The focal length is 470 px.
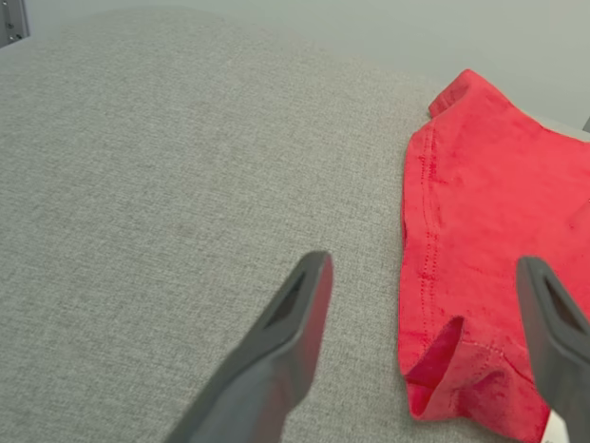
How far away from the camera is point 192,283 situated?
20.8 cm

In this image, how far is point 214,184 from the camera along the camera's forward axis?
256 millimetres

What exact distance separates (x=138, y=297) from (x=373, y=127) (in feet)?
0.652

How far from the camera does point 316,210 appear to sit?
0.820 feet

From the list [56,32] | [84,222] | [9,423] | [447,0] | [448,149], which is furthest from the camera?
[447,0]

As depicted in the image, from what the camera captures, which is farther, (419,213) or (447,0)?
(447,0)

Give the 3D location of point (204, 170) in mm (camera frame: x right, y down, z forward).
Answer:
(-46, -27, 264)

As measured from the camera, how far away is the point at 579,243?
244 millimetres

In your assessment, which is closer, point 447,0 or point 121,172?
point 121,172

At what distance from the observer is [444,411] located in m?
0.159

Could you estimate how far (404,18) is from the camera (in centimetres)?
66.5

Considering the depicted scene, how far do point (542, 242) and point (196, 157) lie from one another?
200mm

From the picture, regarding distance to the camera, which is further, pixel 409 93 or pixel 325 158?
pixel 409 93

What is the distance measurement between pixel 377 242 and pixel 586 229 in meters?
0.136

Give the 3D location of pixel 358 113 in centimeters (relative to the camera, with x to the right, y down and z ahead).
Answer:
(4.7, -8.0, 34.2)

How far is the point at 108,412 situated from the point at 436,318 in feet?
0.427

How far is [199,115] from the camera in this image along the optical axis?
0.306 meters

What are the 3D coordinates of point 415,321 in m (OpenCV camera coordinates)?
(0.053, 0.044, 0.198)

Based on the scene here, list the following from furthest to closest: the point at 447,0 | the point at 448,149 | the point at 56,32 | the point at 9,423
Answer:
the point at 447,0
the point at 56,32
the point at 448,149
the point at 9,423

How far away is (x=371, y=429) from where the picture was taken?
168 mm

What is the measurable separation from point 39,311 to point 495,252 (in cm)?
20.5

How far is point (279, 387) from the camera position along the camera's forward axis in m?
0.080

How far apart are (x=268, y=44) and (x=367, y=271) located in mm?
270
